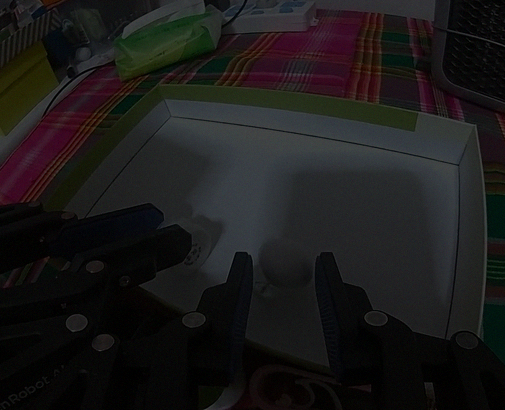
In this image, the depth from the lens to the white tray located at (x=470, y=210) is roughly 12.6cm.
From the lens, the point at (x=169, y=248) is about 12.6cm away.
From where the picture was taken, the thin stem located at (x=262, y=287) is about 14.5cm away.
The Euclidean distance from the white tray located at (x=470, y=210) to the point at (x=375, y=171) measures 6.7cm.
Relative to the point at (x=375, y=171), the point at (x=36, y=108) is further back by 21.5cm.
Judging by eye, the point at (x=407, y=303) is 12.5cm from the camera.
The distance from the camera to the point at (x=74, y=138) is 28.5cm.
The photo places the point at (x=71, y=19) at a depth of 43.5cm.
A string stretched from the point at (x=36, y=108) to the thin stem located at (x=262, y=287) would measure 48.4cm.
